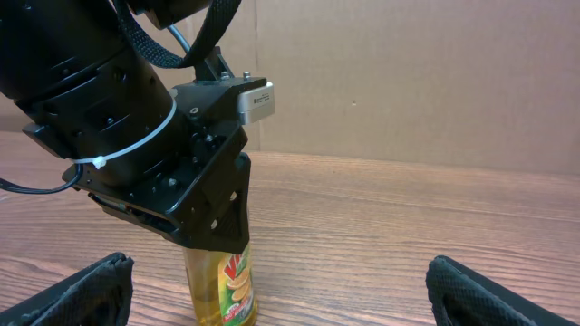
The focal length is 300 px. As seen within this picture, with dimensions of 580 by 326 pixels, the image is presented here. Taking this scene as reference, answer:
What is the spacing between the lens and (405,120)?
0.577 meters

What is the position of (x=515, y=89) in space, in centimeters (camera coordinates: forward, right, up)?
(51.8, 40.5, 12.9)

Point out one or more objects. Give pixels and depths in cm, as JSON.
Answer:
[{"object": "cardboard wall", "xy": [409, 81], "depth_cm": 54.5}]

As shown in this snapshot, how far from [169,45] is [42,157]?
363mm

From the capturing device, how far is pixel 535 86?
510mm

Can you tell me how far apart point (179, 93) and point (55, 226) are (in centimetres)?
36.4

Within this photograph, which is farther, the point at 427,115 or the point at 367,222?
the point at 427,115

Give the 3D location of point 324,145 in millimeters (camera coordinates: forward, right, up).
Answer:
(629, 80, 35)

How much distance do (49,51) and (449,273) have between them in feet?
0.505

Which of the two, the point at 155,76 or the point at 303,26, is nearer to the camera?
the point at 155,76

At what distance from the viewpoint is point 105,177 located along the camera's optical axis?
14.6 centimetres

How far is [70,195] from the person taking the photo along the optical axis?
481 mm

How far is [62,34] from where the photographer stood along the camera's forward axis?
0.107 meters

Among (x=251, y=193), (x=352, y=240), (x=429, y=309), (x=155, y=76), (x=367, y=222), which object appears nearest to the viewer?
(x=155, y=76)

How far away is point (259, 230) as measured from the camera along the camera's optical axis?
0.404 m

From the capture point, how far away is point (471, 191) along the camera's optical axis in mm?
503

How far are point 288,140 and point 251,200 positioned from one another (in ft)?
0.678

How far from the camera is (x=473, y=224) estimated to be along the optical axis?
16.56 inches
